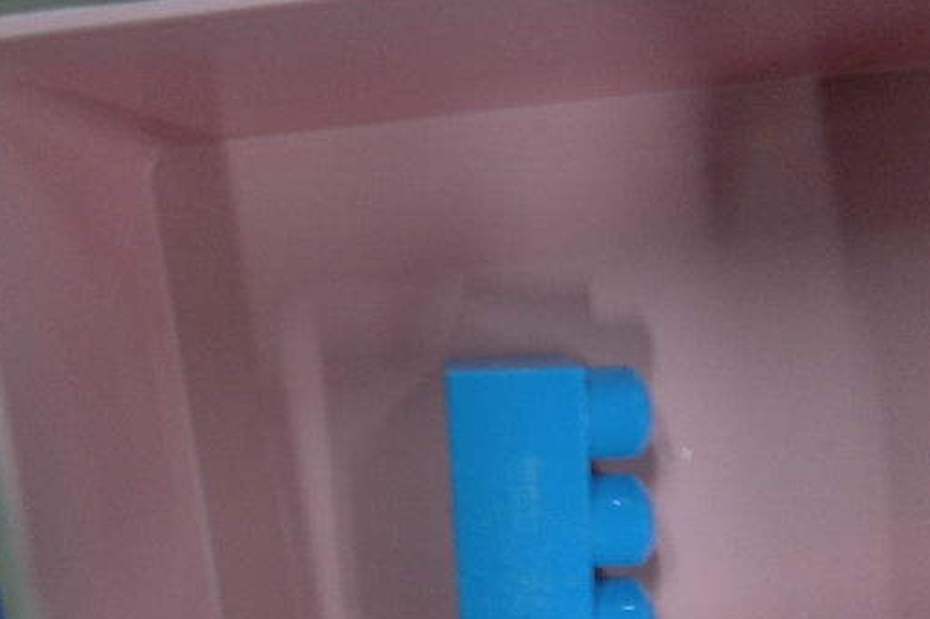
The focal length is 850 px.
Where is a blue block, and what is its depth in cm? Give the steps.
Position in the image: (540, 522)
Edges: (456, 531), (651, 525)
Span in the image = sqrt((651 - 456)^2 + (531 - 525)^2) = 195 px
True span ≈ 5.8 cm
Distance from the camera = focal length * true span / span in the image = 850 * 5.8 / 195 = 25.3 cm
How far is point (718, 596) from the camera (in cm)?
28.8
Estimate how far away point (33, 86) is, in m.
0.20
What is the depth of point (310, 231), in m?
0.27
